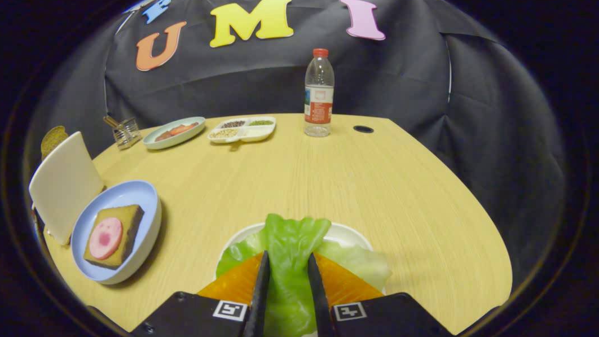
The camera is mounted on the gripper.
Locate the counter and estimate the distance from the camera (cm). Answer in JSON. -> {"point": [326, 183], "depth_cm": 26.7}
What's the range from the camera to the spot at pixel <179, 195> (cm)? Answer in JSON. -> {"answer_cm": 23.6}
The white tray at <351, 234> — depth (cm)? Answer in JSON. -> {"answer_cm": 16.4}
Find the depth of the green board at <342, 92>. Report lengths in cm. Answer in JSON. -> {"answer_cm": null}
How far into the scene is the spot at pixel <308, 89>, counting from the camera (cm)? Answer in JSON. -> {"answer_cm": 35.9}
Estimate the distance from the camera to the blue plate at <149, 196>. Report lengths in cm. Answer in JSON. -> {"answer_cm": 20.3}
